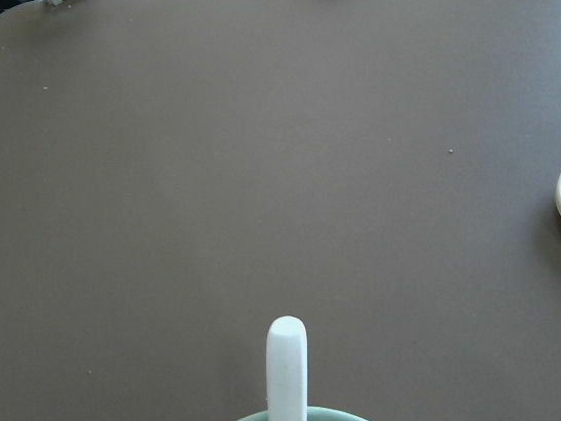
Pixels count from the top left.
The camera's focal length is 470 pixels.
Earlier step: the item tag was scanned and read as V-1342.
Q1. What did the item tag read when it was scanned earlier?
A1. The item tag read V-1342.

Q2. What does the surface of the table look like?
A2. It is a plain, smooth dark brown with a few tiny specks on it.

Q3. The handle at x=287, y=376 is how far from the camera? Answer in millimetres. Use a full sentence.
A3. The depth of the handle at x=287, y=376 is 190 mm.

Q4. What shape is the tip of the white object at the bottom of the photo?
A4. The tip is rounded.

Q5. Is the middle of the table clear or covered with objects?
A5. Clear, apart from tiny specks

